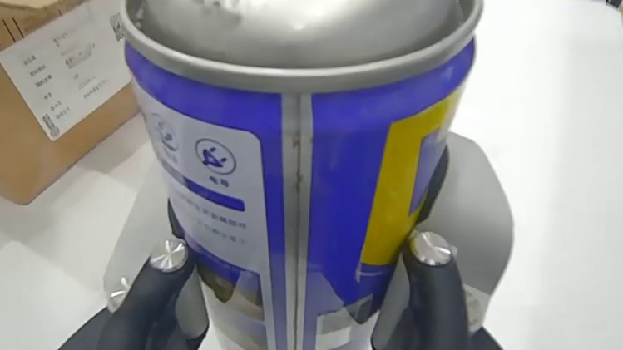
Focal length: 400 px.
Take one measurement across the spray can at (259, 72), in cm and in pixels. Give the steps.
Actual span: about 5.6 cm
Edge pixels: (132, 72), (468, 72)
Span in pixels = 468 - 132 = 336 px
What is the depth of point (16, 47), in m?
0.24
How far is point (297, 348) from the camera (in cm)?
10.1
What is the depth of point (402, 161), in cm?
6.7
